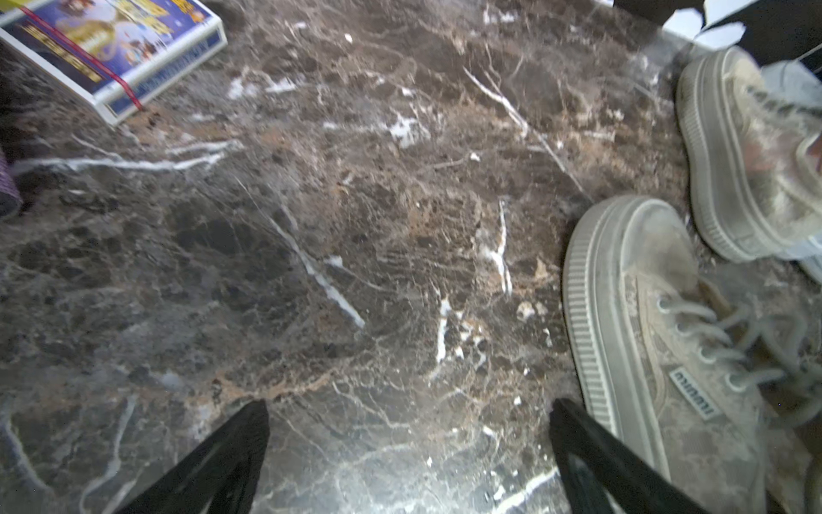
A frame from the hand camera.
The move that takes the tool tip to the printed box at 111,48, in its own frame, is 0.160 m left, 0.109 m up and 0.125 m forward.
